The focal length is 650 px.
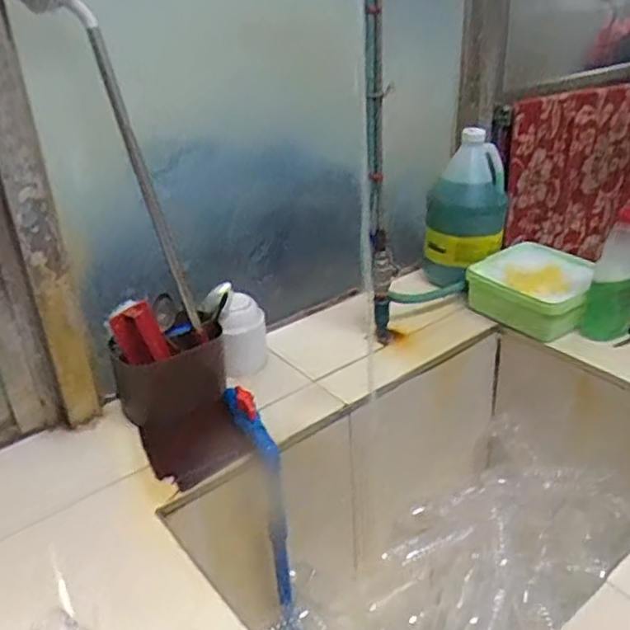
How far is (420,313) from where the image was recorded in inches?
46.72

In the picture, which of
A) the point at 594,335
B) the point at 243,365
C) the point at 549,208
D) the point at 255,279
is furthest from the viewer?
the point at 549,208

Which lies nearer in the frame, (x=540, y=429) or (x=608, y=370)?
(x=608, y=370)

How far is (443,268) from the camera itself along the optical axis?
1.330 meters

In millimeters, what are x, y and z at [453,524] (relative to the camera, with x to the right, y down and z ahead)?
(243, 370, 1137)

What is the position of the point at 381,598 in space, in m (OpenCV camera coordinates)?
(0.112, 0.478, 1.090)

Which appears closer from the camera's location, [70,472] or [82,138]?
[82,138]

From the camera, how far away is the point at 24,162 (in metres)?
0.753

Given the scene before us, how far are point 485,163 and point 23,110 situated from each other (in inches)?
32.35

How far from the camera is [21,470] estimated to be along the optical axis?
2.926ft

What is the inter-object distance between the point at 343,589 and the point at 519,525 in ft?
1.072

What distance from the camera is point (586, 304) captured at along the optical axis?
111.1cm

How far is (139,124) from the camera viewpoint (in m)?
1.149

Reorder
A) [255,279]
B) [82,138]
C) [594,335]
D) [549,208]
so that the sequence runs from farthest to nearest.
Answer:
[549,208] → [255,279] → [594,335] → [82,138]

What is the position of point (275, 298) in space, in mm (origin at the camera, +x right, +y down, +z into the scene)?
(-78, -34, 1287)

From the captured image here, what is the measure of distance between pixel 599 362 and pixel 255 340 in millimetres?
565

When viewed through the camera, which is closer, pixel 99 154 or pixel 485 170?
pixel 99 154

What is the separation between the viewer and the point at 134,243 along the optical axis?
0.918 meters

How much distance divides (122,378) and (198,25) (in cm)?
53.8

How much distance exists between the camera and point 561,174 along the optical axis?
1.642m

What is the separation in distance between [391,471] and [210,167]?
64.5 cm

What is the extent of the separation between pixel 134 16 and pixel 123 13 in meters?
0.020

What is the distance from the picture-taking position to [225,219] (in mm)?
1186
